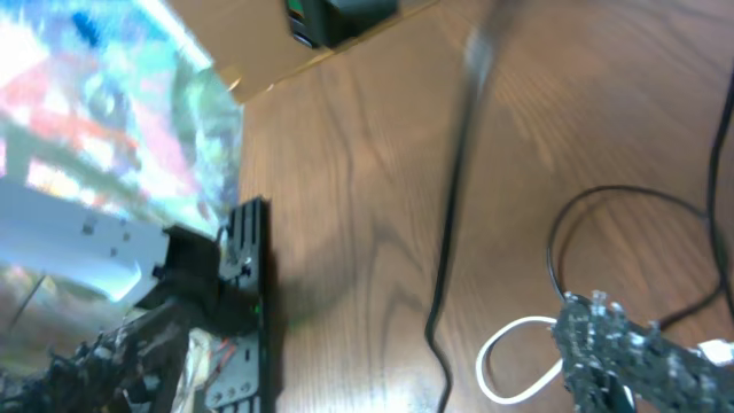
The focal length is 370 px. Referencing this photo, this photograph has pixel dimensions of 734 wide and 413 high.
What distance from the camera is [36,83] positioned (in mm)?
754

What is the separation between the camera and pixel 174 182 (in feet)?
3.298

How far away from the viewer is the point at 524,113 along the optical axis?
50.1cm

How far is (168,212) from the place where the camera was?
1082 mm

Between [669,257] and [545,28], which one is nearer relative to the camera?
[669,257]

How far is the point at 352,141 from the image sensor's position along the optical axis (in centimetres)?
61.2

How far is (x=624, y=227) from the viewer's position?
36.5cm

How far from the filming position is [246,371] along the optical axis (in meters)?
0.411

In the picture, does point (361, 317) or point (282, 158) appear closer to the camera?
point (361, 317)

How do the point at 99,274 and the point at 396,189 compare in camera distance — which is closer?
the point at 99,274

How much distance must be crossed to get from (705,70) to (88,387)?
606 mm

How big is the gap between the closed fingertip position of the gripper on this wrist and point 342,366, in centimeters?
33.5

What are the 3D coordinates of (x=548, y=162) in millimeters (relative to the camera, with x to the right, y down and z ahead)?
(221, -50, 442)

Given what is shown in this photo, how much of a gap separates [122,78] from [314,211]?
56.3 cm

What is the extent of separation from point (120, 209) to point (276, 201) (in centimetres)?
69.5

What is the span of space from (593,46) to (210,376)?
2.173ft

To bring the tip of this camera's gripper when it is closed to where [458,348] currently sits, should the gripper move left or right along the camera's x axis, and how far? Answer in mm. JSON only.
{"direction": "right", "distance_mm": 93}

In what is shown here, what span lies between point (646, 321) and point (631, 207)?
0.118 metres

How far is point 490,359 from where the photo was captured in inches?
13.60

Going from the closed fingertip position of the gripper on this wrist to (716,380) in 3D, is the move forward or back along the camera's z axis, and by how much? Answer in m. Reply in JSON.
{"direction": "back", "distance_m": 0.039}

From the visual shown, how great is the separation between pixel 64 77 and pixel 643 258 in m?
1.015

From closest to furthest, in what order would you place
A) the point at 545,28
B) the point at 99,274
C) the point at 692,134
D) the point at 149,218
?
1. the point at 99,274
2. the point at 692,134
3. the point at 545,28
4. the point at 149,218

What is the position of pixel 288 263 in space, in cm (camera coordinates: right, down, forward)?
(-10.4, 8.1, 51.5)

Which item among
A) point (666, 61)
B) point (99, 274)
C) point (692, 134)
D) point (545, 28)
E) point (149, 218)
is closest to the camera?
point (99, 274)

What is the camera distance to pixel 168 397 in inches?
3.34

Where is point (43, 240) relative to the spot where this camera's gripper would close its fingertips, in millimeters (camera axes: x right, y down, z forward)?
(-247, -7, 189)

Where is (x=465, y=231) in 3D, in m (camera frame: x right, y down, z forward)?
(0.118, 0.031, 0.433)
